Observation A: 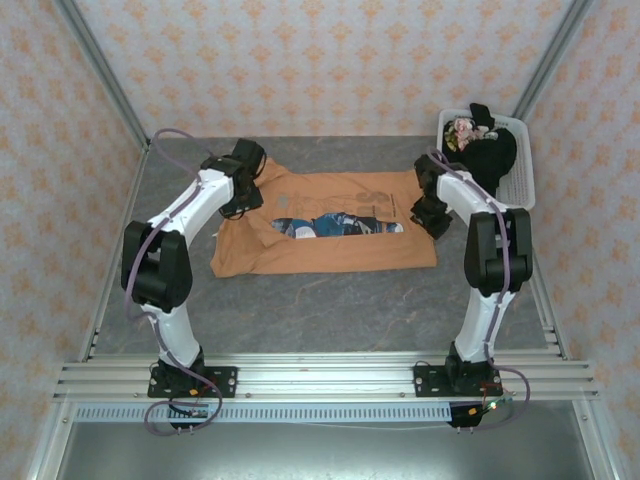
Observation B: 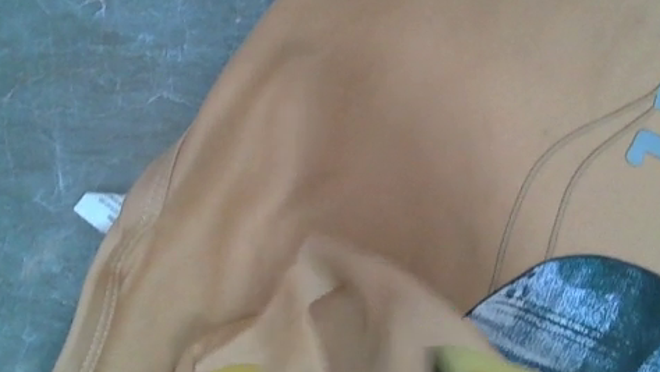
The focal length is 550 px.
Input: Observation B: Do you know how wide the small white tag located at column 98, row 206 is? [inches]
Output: 0.6 in
